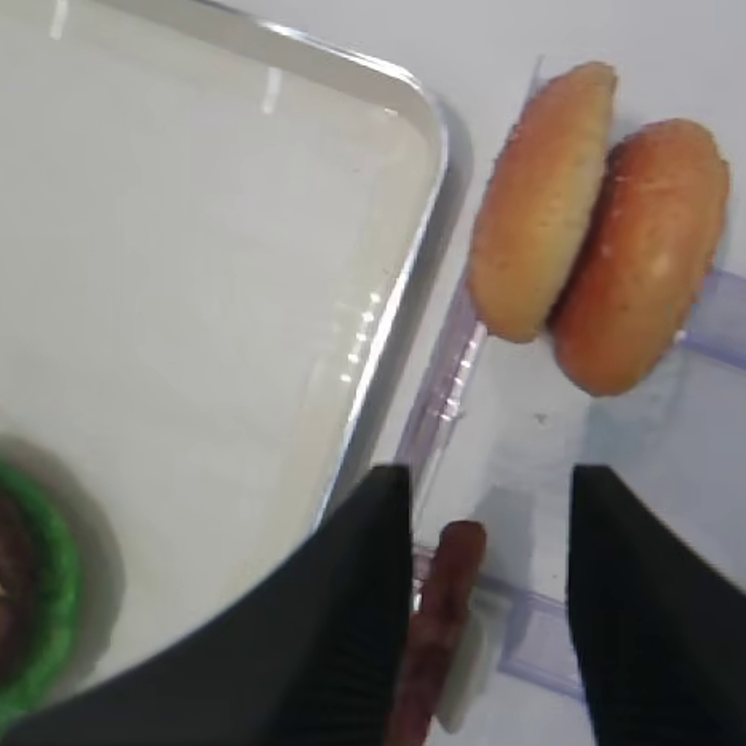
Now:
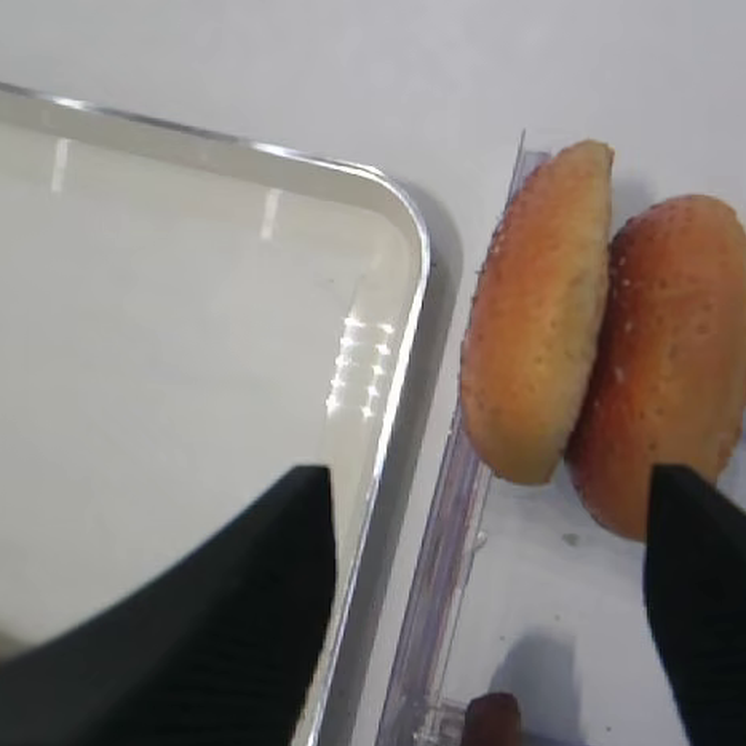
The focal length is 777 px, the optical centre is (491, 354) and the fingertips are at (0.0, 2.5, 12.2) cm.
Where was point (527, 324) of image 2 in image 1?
[534, 194]
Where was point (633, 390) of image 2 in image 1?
[615, 262]
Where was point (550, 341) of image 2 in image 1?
[552, 209]
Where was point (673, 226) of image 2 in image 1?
[660, 139]
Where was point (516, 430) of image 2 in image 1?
[516, 282]
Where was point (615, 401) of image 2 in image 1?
[599, 272]
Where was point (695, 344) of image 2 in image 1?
[669, 228]
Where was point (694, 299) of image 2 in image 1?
[672, 194]
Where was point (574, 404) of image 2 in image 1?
[566, 266]
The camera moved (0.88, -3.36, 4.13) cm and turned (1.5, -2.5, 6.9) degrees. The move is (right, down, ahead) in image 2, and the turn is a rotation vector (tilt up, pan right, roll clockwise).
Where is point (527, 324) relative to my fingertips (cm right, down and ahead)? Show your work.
Match in image 1: (534, 194)
Lens distortion: small
With the camera's turn undone = (534, 194) rotated by (-1.5, 2.5, -6.9) degrees = (549, 209)
Disparity in y = 209 − 324 = -115 px
Pixels from centre = 209 − 354 = -145 px
Depth = (focal length × move down − pixels from centre × move ahead) / disparity = (777 × (-3.36) − (-145) × 4.13) / (-115) = (-2610.72 − (-598.85)) / (-115) = -2011.87 / (-115) = 17.5 cm
Right of the camera = (x − centre x) × depth / focal length = (527 − 491) × 17.5 / 777 = 0.8 cm
Down from the camera = (y − centre y) × depth / focal length = (324 − 354) × 17.5 / 777 = -0.7 cm
Offset = (right, down, depth) − fingertips = (0.8, -0.7, 17.5) − (0.0, 2.5, 12.2) = (0.8, -3.2, 5.3) cm
If I closed now, would that point be between the fingertips? no
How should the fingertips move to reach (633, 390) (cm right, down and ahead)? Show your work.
Match in image 1: (615, 262)
Lens distortion: small
With the camera's turn undone = (615, 262) rotated by (-1.5, 2.5, -6.9) degrees = (639, 266)
Disparity in y = 266 − 390 = -124 px
Pixels from centre = 266 − 354 = -88 px
Depth = (focal length × move down − pixels from centre × move ahead) / disparity = (777 × (-3.36) − (-88) × 4.13) / (-124) = (-2610.72 − (-363.44)) / (-124) = -2247.28 / (-124) = 18.1 cm
Right of the camera = (x − centre x) × depth / focal length = (633 − 491) × 18.1 / 777 = 3.3 cm
Down from the camera = (y − centre y) × depth / focal length = (390 − 354) × 18.1 / 777 = 0.8 cm
Offset = (right, down, depth) − fingertips = (3.3, 0.8, 18.1) − (0.0, 2.5, 12.2) = (3.3, -1.7, 5.9) cm
If I closed now, would that point be between the fingertips? no
